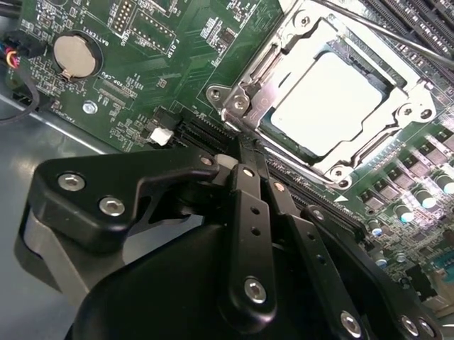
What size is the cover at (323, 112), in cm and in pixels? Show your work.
Real size ≈ 4.4 cm
Endpoints: (298, 143), (357, 71)
Apparent size = sqrt((357 - 298)^2 + (143 - 71)^2) = 93 px
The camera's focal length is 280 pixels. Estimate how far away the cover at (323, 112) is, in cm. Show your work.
Depth = focal length * real size / apparent size = 280 * 4.4 / 93 = 13.2 cm
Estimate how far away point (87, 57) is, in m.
0.134
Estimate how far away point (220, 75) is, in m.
0.140
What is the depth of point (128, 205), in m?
0.073
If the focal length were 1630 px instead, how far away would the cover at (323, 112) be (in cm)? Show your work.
Depth = focal length * real size / apparent size = 1630 * 4.4 / 93 = 77.1 cm
